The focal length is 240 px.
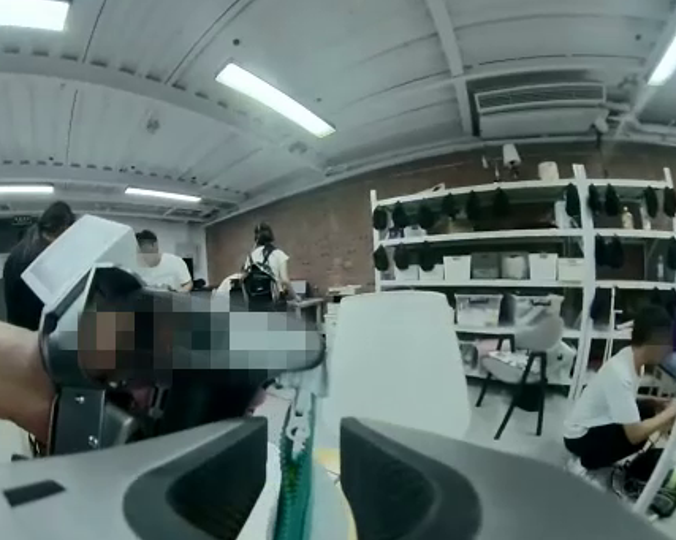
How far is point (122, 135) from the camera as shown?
6.555 feet

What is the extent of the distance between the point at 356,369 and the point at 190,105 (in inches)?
106.34

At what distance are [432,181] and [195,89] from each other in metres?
2.831

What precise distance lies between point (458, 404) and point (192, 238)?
6.031 m

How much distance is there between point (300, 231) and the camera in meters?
4.044

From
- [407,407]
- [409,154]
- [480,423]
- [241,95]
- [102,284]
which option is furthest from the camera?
[409,154]

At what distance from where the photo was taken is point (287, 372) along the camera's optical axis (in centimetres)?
11.9

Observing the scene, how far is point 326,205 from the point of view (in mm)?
3772

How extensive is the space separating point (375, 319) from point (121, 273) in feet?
0.864

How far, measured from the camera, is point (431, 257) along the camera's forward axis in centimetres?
238.3

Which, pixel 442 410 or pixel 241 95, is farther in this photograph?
pixel 241 95

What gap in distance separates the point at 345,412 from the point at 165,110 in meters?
3.055

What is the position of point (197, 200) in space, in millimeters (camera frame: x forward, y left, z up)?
(3959, 2569, 1375)

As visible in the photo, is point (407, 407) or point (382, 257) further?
point (382, 257)

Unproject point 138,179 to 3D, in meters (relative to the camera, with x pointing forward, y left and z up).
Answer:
(2.988, 3.110, 1.575)

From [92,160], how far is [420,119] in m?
4.317

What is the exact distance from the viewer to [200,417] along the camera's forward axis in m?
0.104

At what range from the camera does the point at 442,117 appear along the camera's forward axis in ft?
8.688

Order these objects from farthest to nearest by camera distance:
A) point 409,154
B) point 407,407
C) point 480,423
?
point 409,154 > point 480,423 > point 407,407

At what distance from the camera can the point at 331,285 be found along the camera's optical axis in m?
3.754

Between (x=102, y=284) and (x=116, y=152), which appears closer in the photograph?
(x=102, y=284)

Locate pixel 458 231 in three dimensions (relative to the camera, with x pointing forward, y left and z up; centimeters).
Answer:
(227.9, -116.7, 38.1)

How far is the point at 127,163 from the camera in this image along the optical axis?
2585 millimetres
